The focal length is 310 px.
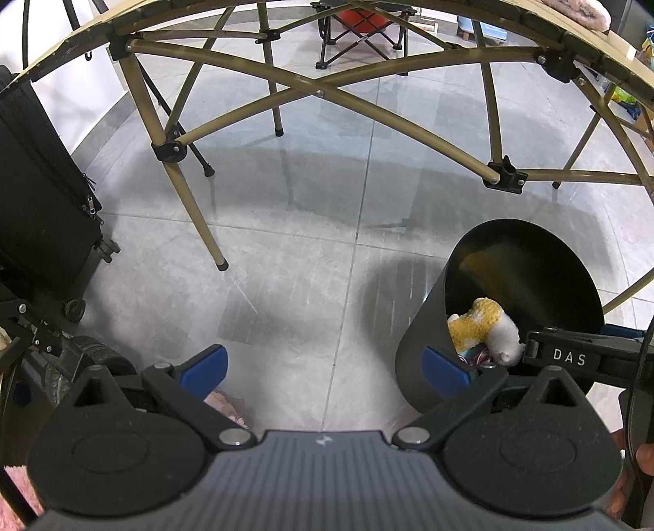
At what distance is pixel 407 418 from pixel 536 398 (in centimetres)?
44.6

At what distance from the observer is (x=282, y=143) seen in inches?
29.74

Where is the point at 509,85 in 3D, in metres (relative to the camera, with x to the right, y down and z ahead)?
(0.819, -0.838, 0.984)

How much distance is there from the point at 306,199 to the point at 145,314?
0.428 meters

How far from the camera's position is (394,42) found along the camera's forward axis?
3.540 feet

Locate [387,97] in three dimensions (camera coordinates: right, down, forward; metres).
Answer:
(0.202, -0.578, 0.867)

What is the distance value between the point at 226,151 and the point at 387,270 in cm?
53.7

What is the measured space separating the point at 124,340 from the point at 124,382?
565 millimetres

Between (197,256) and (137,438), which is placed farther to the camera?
(197,256)

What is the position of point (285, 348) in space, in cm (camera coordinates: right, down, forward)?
(-6.9, 13.0, 51.3)

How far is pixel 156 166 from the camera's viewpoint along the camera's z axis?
0.750 meters

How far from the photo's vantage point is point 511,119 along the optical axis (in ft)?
2.753

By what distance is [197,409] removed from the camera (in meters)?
0.069

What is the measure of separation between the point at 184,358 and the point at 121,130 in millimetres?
953

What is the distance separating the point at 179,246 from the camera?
2.023ft

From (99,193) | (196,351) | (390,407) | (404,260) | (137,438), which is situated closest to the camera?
(137,438)

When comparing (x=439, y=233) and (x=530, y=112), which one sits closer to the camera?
(x=439, y=233)

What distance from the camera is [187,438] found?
5.4cm

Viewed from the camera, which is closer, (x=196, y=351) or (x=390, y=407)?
(x=390, y=407)

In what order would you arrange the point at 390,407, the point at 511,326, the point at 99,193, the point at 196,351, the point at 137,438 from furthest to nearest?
the point at 99,193 → the point at 196,351 → the point at 390,407 → the point at 511,326 → the point at 137,438

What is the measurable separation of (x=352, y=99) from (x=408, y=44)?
4.461ft

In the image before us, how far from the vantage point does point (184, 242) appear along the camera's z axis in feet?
2.036

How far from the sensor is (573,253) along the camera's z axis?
27.2 centimetres
